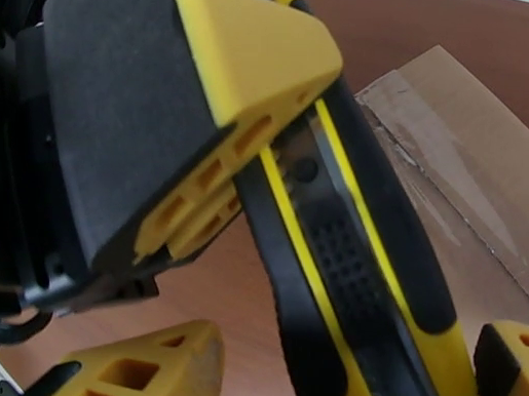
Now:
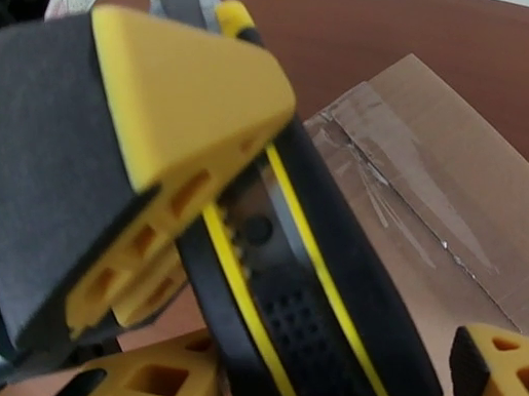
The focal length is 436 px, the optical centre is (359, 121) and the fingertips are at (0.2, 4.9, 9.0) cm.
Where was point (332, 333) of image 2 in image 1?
[368, 258]
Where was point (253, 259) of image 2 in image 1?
[300, 193]
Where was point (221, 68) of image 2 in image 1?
[280, 27]
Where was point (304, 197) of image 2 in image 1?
[347, 142]
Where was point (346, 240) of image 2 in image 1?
[382, 179]
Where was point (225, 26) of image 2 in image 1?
out of view
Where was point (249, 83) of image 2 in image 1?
[303, 40]
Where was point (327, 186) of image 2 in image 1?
[366, 135]
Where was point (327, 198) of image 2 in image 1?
[366, 144]
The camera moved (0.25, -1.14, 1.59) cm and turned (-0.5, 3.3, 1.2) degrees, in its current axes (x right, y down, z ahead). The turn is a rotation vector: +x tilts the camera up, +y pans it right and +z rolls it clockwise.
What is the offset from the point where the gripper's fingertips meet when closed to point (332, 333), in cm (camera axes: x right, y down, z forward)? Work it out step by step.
In image 1: (368, 258)
Lens distortion: too large to triangulate
Depth by eye: about 6.8 cm
Right of the camera: about -0.4 cm
Down from the camera: about 3.6 cm
Offset = (right, down, depth) - fingertips = (-0.4, 3.6, 6.8) - (0.2, 4.9, 9.0) = (-0.6, -1.3, -2.2) cm
Would the fingertips close on that exact spot? no
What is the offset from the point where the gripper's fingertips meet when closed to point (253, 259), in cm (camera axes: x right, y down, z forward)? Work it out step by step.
In image 1: (300, 193)
Lens distortion: too large to triangulate
Depth by eye: about 7.4 cm
Right of the camera: about -1.9 cm
Down from the camera: about 2.5 cm
Offset = (right, down, depth) - fingertips = (-1.9, 2.5, 7.4) - (0.2, 4.9, 9.0) = (-2.1, -2.4, -1.6) cm
Would the fingertips close on that exact spot? no
